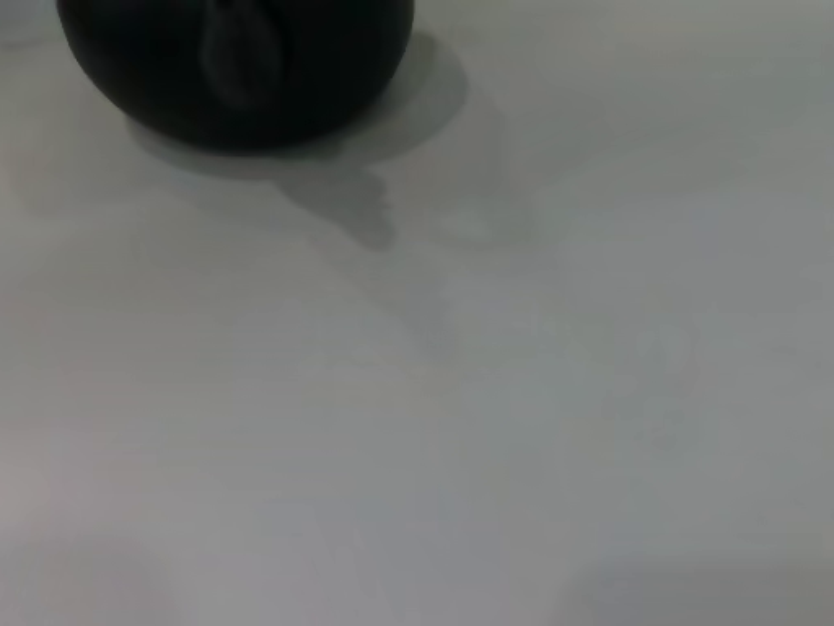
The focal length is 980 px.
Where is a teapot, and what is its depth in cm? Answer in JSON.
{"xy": [235, 67], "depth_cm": 30.9}
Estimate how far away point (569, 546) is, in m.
0.244
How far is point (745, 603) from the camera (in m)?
0.232
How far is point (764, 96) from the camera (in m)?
0.386
